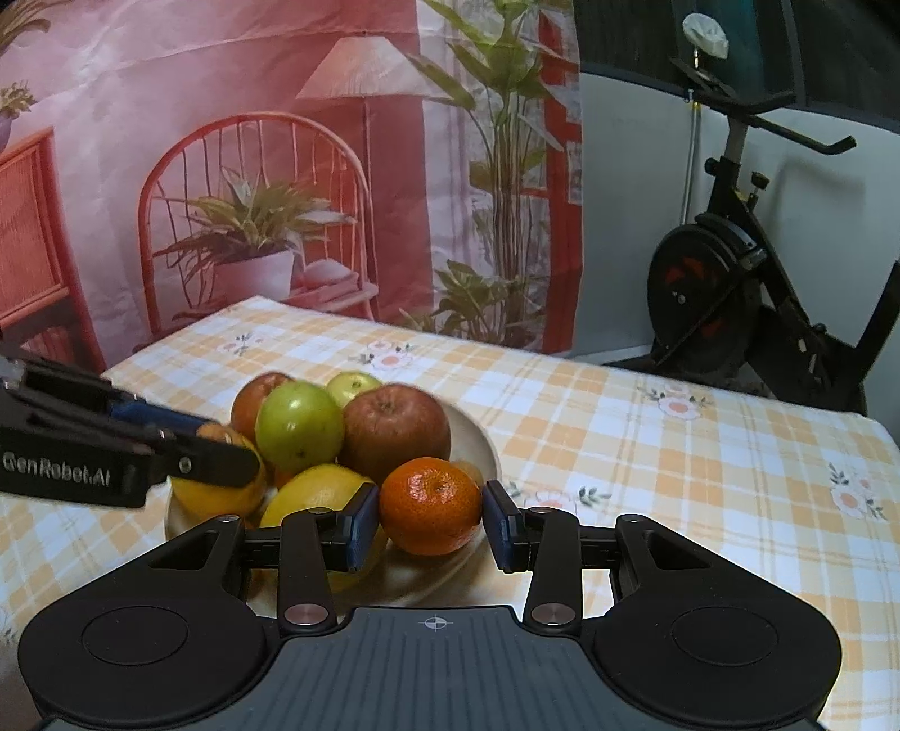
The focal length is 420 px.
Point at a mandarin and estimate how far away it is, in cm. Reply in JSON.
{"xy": [431, 504], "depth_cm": 13.0}
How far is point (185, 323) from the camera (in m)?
0.639
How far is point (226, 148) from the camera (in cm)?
53.0
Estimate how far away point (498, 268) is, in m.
0.850
